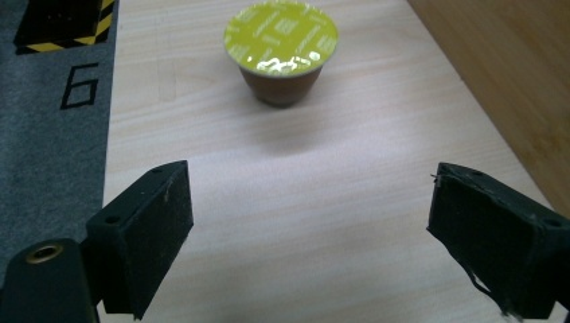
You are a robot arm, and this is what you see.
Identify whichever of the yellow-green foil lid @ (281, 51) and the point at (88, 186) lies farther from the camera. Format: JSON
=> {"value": "point at (88, 186)"}
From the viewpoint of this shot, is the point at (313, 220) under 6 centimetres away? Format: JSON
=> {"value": false}
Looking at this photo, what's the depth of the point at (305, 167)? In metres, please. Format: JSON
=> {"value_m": 0.140}
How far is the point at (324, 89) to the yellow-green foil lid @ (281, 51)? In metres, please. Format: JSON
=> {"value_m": 0.044}
